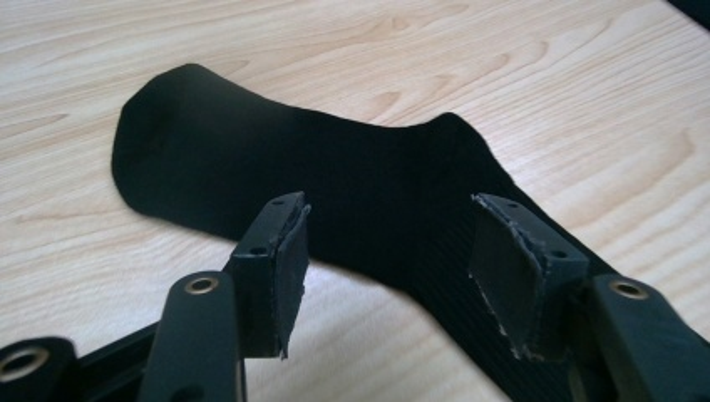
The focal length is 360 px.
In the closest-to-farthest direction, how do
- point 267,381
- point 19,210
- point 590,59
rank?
point 267,381
point 19,210
point 590,59

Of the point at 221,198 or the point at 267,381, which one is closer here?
the point at 267,381

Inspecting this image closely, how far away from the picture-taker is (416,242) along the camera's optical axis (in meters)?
0.15

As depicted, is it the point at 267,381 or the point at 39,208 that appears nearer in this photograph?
the point at 267,381

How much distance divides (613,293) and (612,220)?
0.13m

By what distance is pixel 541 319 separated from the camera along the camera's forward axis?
0.07 m

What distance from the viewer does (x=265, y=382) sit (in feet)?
0.41

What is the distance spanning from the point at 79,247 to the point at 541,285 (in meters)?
0.17

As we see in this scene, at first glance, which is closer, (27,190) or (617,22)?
(27,190)

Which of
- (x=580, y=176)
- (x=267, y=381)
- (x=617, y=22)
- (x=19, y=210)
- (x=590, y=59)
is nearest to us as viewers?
(x=267, y=381)

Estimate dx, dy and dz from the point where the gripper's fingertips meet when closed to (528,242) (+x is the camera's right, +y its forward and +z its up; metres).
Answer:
(0.025, -0.038, -0.002)

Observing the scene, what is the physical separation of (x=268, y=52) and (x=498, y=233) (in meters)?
0.18

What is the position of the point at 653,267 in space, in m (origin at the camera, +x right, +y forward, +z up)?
(0.130, 0.156, -0.029)

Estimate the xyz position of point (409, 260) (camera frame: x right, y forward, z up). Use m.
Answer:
(0.023, 0.150, -0.025)

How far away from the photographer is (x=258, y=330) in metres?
0.07

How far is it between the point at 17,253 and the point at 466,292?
0.18 m

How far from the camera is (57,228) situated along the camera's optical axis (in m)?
0.15

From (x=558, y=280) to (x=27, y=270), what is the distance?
0.598 ft

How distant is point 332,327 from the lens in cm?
13.6

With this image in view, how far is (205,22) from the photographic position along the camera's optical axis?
0.761 feet

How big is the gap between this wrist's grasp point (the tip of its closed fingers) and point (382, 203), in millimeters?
51

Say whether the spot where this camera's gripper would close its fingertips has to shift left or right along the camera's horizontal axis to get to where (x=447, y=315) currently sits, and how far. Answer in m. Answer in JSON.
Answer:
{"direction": "right", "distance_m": 0.026}

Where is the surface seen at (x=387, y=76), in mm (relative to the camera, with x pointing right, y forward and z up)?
(20, 213, 73)

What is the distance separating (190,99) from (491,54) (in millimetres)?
182

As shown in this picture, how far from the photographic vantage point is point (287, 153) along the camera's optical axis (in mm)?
176

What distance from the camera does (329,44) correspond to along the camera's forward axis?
0.23 meters

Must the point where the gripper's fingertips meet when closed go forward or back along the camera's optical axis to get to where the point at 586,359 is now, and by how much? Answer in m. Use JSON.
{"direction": "back", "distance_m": 0.050}
